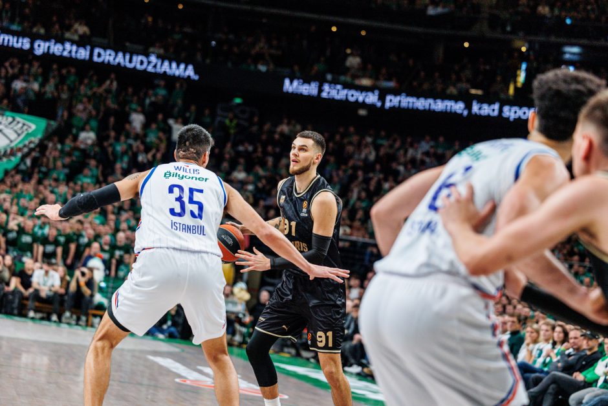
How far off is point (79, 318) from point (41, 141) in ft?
23.0

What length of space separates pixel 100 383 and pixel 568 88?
3417 millimetres

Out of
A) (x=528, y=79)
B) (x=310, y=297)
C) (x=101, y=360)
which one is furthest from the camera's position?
(x=528, y=79)

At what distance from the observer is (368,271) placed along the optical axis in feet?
59.6

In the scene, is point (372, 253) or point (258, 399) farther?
point (372, 253)

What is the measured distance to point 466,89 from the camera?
2534 cm

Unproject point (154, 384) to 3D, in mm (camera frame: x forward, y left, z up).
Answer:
(7961, 1691, -2045)

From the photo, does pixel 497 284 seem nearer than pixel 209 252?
Yes

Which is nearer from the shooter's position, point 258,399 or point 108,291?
point 258,399

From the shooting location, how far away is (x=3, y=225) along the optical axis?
15.0 meters

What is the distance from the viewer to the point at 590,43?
25188mm

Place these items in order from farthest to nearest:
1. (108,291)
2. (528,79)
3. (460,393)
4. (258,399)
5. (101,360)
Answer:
(528,79) → (108,291) → (258,399) → (101,360) → (460,393)

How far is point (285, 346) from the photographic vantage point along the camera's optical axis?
14891mm

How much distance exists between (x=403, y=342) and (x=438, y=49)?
27.5m

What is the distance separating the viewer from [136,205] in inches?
759

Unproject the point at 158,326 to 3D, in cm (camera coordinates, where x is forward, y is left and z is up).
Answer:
(1472, 304, -257)

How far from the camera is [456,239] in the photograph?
2.44 m

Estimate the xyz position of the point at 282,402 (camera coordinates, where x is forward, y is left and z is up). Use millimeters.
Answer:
(7824, 233, -2211)

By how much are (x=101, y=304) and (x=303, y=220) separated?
375 inches

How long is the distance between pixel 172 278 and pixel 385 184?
62.2 feet

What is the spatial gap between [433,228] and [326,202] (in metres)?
3.34

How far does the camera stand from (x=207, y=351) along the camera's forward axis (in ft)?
15.9

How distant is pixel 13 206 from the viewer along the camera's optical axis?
50.5 feet
